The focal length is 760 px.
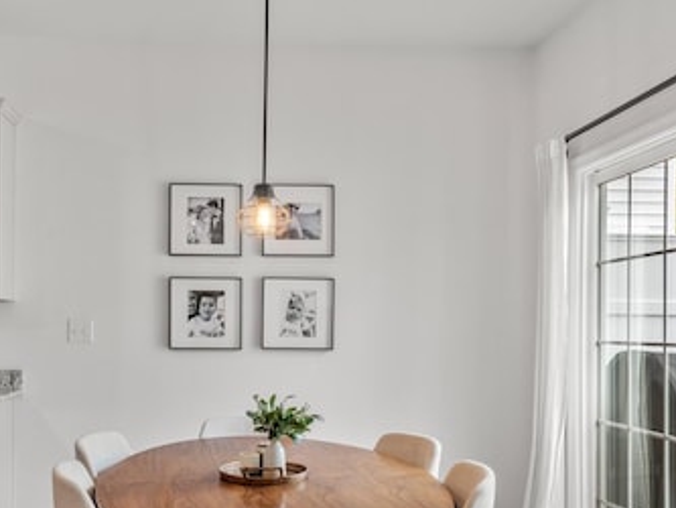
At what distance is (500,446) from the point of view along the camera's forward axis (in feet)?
13.8

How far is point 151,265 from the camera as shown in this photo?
402 cm

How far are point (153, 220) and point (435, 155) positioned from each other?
1584 mm

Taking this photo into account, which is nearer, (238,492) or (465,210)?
(238,492)

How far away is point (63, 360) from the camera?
3896 millimetres

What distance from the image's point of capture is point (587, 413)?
3.70 m

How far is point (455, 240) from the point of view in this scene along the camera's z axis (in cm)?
428

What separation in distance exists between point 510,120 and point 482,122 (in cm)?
16

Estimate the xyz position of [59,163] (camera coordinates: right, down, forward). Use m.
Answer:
(-1.49, -0.48, 3.99)

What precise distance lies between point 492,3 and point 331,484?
2.50 meters

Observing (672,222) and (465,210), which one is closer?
(672,222)

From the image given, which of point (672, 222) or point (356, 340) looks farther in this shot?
point (356, 340)

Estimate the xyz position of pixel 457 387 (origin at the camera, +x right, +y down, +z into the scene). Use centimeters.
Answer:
(65, 74, 421)

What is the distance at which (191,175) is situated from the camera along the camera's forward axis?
409 cm

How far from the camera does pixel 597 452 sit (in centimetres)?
369

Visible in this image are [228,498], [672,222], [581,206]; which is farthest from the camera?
[581,206]

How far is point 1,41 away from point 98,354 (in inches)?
68.9

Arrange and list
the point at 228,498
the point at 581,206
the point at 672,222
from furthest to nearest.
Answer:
the point at 581,206 > the point at 672,222 > the point at 228,498

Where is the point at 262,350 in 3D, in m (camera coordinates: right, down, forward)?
(-0.41, 0.53, 4.08)

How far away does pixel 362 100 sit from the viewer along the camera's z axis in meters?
4.28

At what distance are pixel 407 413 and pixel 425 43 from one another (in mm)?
1996

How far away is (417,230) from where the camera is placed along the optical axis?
4259 millimetres

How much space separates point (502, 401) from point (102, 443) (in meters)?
2.33
